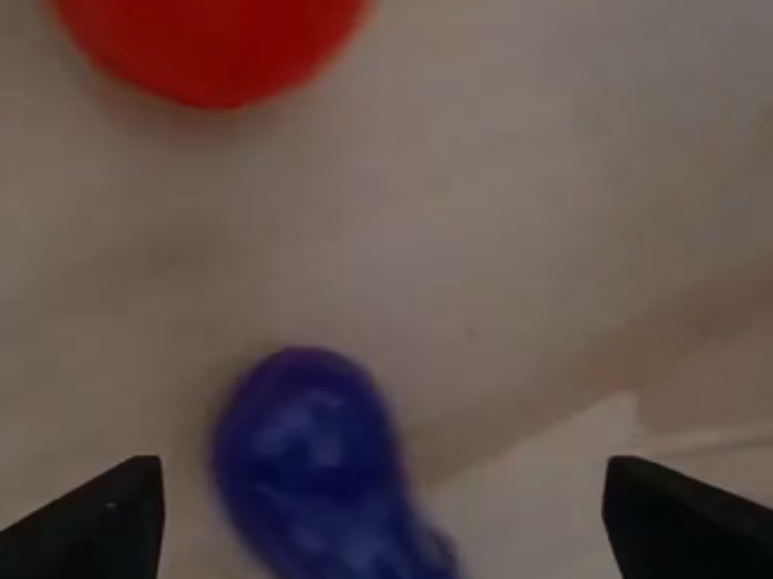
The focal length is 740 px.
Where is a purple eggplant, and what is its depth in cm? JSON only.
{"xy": [339, 502], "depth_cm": 12.7}
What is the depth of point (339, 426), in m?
0.13
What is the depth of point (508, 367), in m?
0.16
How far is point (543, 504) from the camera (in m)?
0.17
